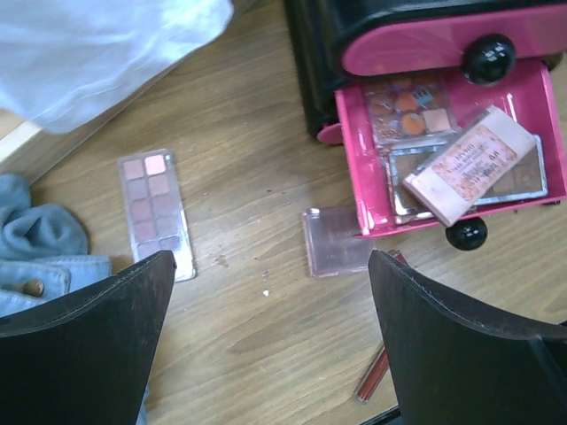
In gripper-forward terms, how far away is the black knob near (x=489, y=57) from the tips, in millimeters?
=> 125 millimeters
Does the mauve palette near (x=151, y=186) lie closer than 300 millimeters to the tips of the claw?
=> Yes
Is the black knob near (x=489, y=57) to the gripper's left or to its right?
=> Right
